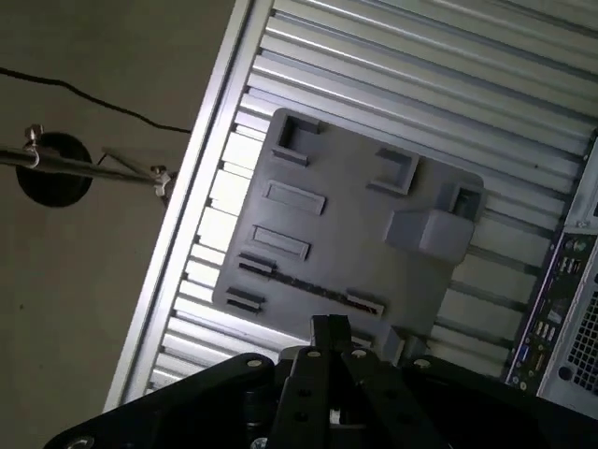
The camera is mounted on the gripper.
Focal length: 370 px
Input: Depth estimate for the surface at (486, 286), please.
Output: It's about 36.8 cm away.
Input: Report the point-to-point distance between the surface at (443, 200) and the surface at (461, 62).
Output: Estimated: 14.1 cm.
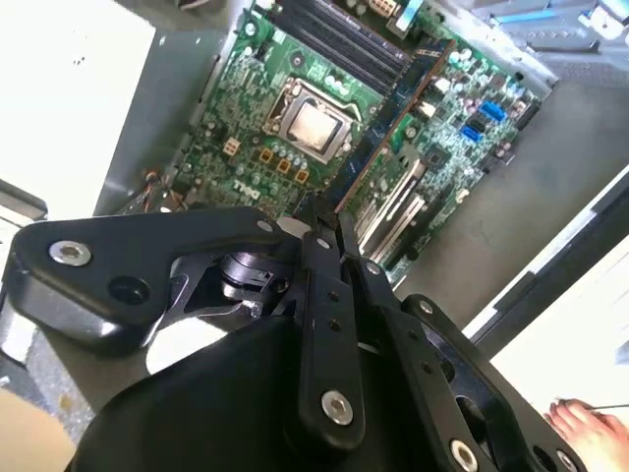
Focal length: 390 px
Input: Depth estimate for the surface at (33, 217), please.
Output: It's about 22.0 cm away.
Input: Report the point-to-point distance between the surface at (587, 32) and the surface at (461, 391).
Output: Estimated: 21.5 cm.
